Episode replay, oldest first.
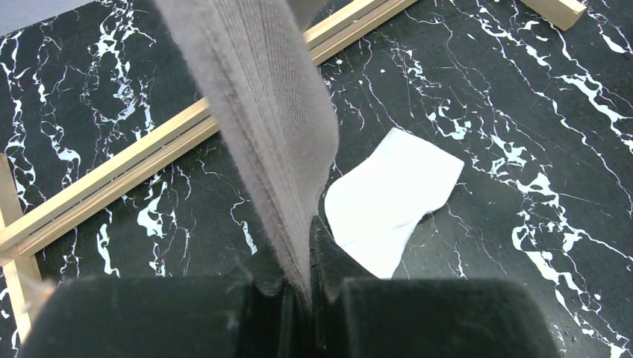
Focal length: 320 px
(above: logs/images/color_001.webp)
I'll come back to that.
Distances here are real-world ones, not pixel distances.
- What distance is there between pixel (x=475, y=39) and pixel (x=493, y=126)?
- Approximately 0.106 m
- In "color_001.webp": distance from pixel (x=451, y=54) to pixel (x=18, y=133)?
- Approximately 0.510 m
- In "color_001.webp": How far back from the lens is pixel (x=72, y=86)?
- Approximately 0.398 m
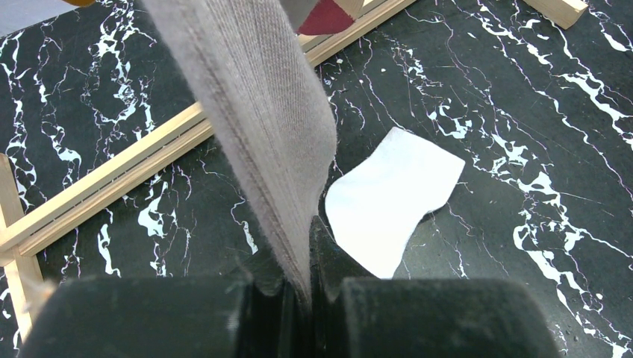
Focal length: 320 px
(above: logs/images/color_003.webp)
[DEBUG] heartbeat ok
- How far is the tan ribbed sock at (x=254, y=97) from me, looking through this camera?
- Approximately 0.068 m
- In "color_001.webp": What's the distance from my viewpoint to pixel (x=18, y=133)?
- Approximately 0.384 m
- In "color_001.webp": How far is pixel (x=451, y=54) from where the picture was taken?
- Approximately 0.341 m
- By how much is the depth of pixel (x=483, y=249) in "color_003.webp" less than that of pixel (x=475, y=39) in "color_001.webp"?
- 0.071 m
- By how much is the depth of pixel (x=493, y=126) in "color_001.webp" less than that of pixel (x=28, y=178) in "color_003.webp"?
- 0.053 m
